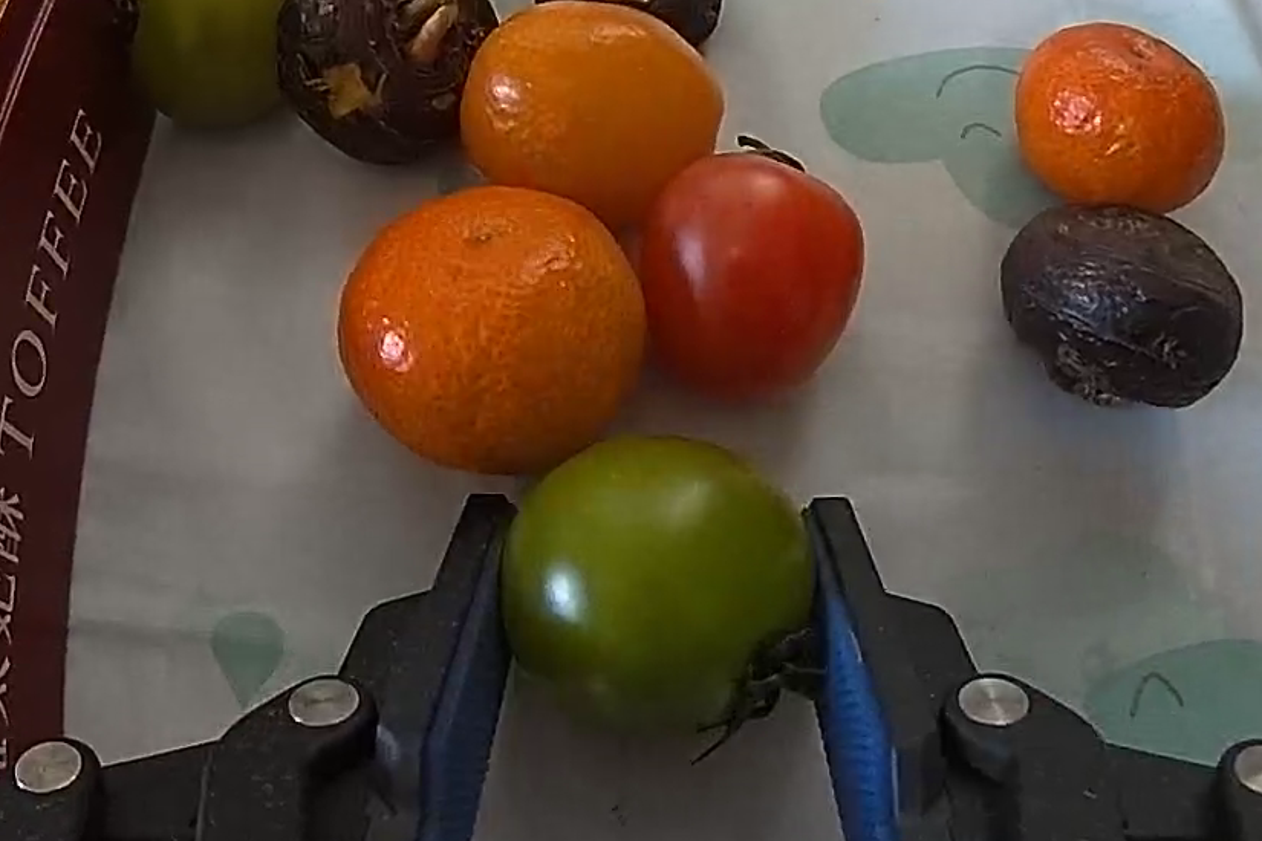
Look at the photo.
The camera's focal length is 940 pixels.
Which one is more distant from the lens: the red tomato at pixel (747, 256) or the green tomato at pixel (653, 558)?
Probably the red tomato.
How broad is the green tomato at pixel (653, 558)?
Maybe 3.1 centimetres.
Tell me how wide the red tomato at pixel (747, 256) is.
My estimate is 3.0 centimetres.
